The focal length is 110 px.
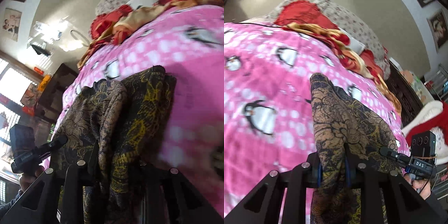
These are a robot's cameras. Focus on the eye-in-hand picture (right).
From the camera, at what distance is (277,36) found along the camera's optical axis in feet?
0.572

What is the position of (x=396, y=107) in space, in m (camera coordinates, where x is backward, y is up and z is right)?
(-0.636, 0.038, 0.413)

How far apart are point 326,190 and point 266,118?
114 millimetres

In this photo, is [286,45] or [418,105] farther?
[418,105]

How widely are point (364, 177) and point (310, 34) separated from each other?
1.157 ft

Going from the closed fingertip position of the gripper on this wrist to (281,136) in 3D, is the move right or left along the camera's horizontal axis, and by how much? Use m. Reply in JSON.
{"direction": "left", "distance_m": 0.068}

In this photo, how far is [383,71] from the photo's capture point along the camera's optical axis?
962mm

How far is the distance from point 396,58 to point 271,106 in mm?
1794

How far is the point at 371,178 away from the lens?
0.059 metres

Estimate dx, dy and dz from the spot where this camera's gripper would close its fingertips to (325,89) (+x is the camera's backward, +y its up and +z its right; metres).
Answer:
(0.000, 0.070, -0.008)

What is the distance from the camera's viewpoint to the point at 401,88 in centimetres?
113.8

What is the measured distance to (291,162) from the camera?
0.115 m

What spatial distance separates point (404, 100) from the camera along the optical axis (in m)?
1.093

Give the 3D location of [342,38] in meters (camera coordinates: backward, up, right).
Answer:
(-0.323, 0.273, 0.027)

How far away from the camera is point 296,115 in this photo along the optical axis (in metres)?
0.159

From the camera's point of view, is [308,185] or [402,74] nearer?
[308,185]

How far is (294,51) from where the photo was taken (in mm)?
186

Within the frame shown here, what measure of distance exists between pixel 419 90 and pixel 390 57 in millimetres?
674

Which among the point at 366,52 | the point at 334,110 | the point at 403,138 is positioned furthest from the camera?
the point at 366,52

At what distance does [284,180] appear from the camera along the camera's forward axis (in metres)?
0.060

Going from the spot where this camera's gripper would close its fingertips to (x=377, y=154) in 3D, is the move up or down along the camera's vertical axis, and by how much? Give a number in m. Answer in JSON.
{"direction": "down", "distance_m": 0.040}

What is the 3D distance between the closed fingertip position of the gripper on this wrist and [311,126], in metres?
0.058

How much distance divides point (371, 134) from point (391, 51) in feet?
5.026

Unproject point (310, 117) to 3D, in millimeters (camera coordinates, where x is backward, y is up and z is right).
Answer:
(-179, -9, -45)

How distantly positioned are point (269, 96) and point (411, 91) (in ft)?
4.400

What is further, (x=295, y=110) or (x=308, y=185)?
(x=295, y=110)

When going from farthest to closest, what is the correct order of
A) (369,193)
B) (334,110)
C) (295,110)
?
(295,110), (334,110), (369,193)
